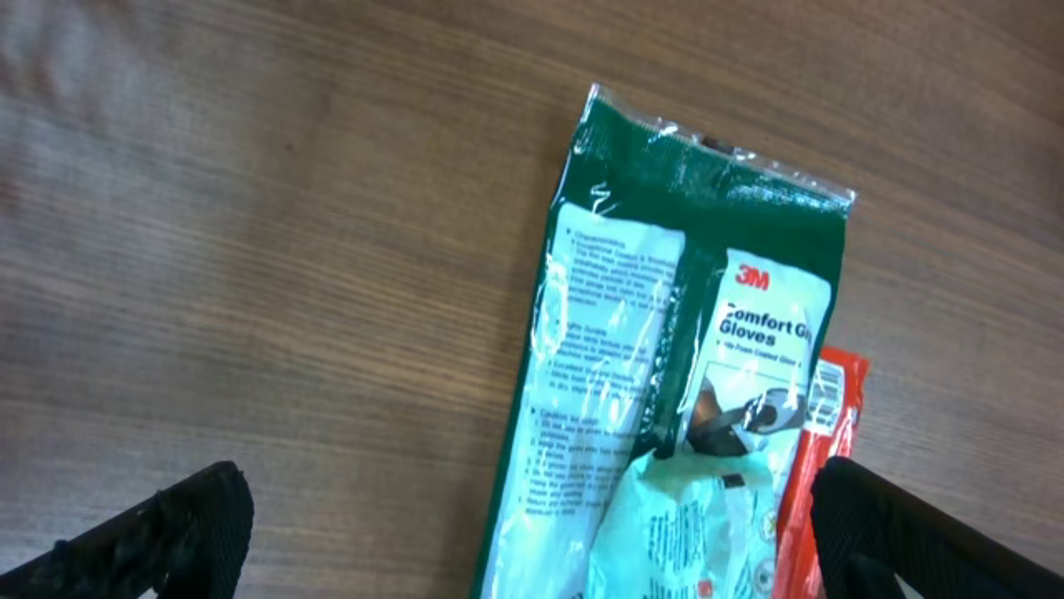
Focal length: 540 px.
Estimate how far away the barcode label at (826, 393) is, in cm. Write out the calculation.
True span ~ 3.0 cm
Opposite edges: (821, 433), (831, 365)
Span in pixels = sqrt((831 - 821)**2 + (433 - 365)**2) = 69 px
Depth = focal length * true span / span in pixels = 540 * 3.0 / 69 = 23.5 cm
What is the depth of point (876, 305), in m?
0.259
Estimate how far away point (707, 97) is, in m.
0.233
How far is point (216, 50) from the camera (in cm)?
18.3
